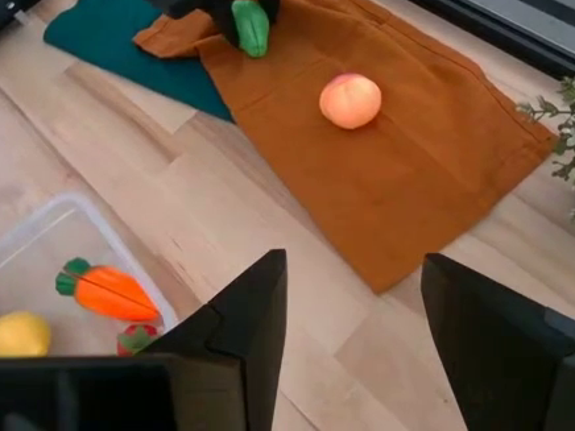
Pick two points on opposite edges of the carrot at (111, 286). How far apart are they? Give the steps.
Actual size ≈ 3.5 cm
Edge pixels: (99, 312), (119, 272)
Apparent size = sqrt((119 - 99)^2 + (312 - 272)^2) = 45 px
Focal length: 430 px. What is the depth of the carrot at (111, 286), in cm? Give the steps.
Depth = focal length * actual size / apparent size = 430 * 3.5 / 45 = 33.4 cm
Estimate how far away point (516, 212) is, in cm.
37.3
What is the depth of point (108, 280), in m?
0.351
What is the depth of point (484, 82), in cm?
42.1
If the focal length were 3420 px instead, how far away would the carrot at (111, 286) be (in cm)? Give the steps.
Depth = focal length * actual size / apparent size = 3420 * 3.5 / 45 = 266.0 cm
